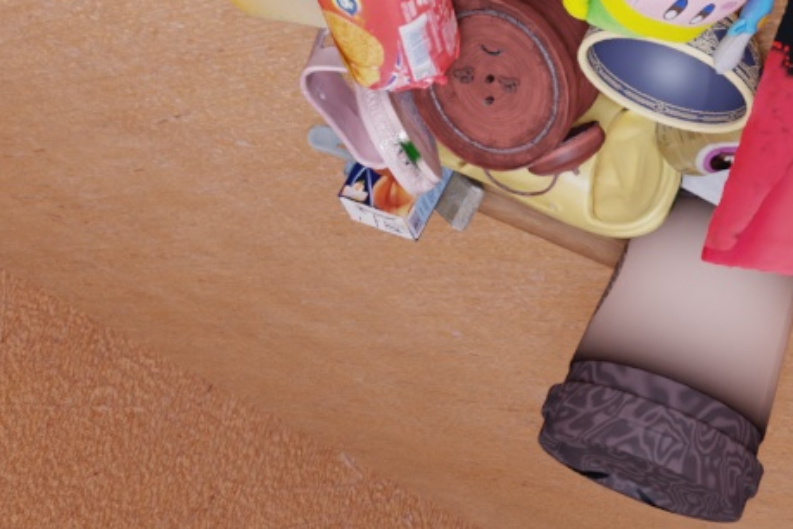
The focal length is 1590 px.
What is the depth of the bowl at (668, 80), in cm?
96.9
